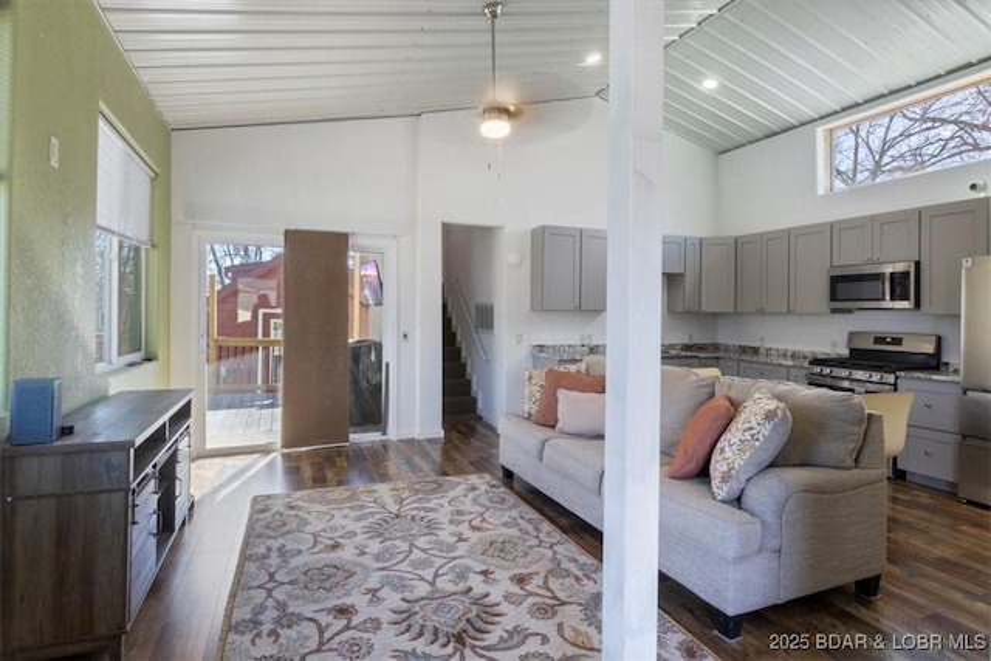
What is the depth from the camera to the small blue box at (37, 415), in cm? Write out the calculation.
Opposite edges: (34, 377), (34, 444)
Real size across the line of sight ~ 25.0 cm
Apparent size = 444 - 377 = 67 px
Focal length ~ 530 px
Depth = focal length * real size / apparent size = 530 * 25.0 / 67 = 197.8 cm
